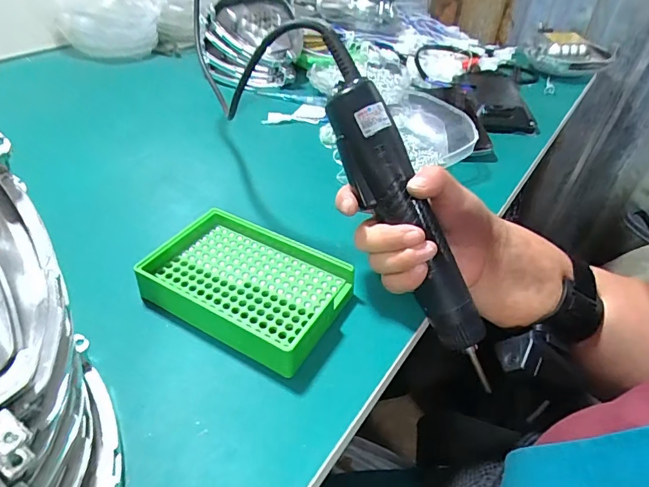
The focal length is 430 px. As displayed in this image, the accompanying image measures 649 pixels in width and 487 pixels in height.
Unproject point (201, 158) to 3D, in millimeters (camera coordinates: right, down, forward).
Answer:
(-138, -96, 488)

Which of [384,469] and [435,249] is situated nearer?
[435,249]

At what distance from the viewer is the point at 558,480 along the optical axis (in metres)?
0.223

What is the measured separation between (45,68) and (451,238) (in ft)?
2.239

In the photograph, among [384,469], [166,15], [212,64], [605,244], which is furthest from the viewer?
[605,244]

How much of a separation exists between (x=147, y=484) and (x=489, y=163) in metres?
0.457

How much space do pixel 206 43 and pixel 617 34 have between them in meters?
0.713

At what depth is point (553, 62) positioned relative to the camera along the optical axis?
723 mm

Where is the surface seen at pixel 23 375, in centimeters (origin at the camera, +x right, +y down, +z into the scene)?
(-12.5, 5.5, 18.1)

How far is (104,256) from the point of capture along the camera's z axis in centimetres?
41.3

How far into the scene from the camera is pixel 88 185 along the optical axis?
0.476 m

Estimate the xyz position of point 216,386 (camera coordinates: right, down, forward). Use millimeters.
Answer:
(-69, 91, 277)

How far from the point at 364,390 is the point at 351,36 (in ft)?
2.026

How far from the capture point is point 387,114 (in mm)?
290

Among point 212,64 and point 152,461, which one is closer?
point 152,461

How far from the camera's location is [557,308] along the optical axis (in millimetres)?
330

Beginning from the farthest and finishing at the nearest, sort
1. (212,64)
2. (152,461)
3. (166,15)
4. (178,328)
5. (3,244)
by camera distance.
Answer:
(166,15) > (212,64) > (178,328) > (152,461) > (3,244)

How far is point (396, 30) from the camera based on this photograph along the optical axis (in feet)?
2.411

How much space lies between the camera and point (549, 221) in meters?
1.022

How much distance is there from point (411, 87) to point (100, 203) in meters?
0.471

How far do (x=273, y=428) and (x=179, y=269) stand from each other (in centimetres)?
14.3

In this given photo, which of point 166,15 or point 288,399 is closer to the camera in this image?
point 288,399

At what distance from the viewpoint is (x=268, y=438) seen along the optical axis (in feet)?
0.830
